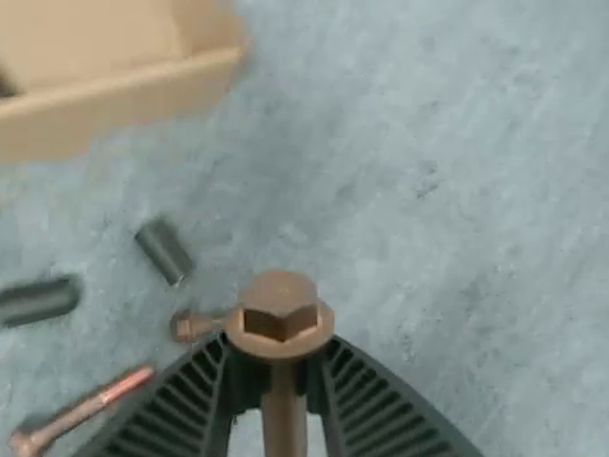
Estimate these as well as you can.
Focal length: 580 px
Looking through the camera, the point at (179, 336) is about 30.6 cm away.
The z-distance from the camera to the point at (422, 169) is 40.0 cm.
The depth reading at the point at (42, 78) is 31.9 cm.
